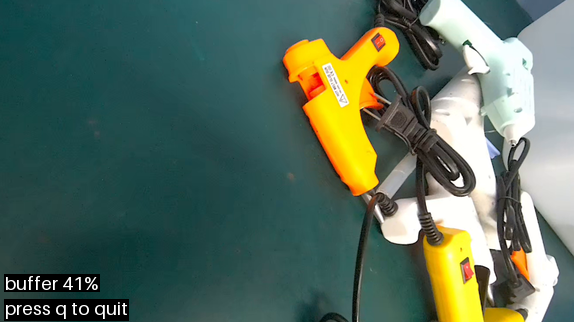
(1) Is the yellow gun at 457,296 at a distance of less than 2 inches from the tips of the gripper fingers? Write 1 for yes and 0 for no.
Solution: 0
